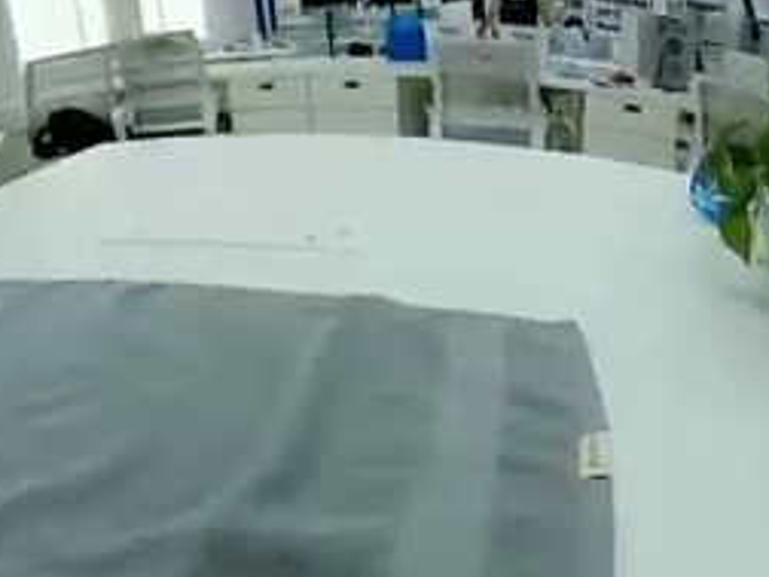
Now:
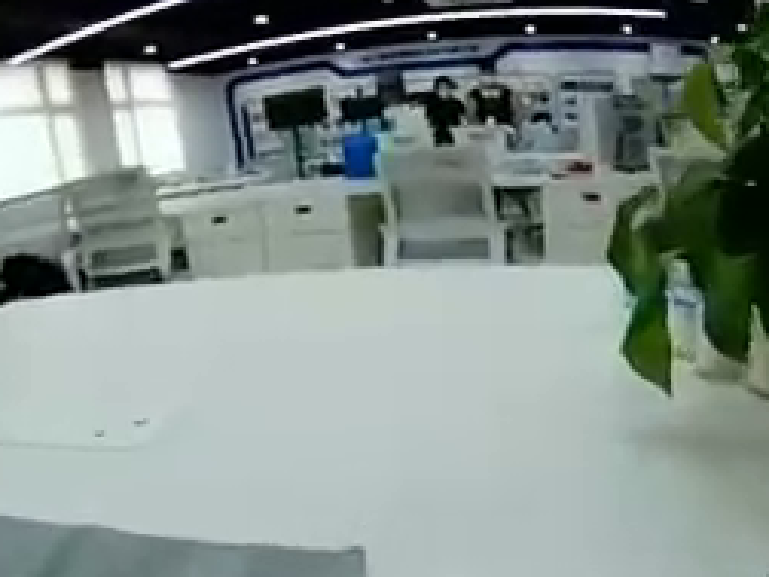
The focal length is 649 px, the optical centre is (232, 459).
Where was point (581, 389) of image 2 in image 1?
[669, 253]
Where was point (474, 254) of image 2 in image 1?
[517, 142]
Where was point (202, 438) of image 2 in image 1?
[408, 247]
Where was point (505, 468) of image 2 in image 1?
[643, 292]
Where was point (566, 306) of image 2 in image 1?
[640, 193]
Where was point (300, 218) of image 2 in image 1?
[347, 92]
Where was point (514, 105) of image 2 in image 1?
[542, 6]
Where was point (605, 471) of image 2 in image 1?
[708, 305]
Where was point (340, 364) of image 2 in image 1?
[489, 210]
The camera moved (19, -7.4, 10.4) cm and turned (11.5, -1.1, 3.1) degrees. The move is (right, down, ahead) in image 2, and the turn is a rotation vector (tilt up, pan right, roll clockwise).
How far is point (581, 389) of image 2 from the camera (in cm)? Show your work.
Match in image 1: (669, 253)
Lens distortion: too large to triangulate
Depth ≈ 45.3 cm
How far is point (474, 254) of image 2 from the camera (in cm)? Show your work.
Match in image 1: (517, 142)
Lens distortion: too large to triangulate
Depth ≈ 236.9 cm
